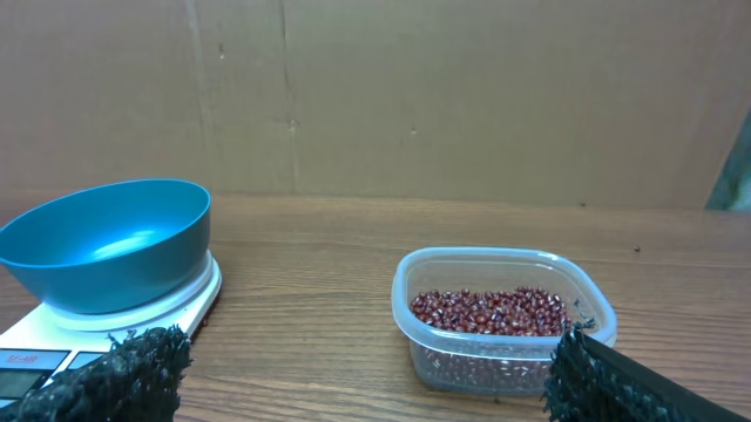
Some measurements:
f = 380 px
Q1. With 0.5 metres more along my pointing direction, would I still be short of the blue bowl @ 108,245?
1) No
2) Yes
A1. 1)

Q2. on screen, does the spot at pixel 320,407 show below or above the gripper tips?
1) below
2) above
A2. 1)

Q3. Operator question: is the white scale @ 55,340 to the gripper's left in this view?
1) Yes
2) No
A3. 1)

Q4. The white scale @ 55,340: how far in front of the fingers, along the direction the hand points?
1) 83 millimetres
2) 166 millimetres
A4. 2)

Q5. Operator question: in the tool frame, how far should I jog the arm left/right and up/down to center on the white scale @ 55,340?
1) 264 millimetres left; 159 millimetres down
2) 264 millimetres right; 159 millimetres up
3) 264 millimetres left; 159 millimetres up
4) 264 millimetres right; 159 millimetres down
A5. 1)

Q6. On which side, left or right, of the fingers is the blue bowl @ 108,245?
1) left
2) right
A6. 1)

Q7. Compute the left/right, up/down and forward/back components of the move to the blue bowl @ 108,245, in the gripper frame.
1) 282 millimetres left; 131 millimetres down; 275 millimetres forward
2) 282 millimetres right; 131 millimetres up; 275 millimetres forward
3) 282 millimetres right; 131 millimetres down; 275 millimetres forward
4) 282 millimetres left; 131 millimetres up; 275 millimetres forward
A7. 1)

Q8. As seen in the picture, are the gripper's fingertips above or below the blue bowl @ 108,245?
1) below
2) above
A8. 1)

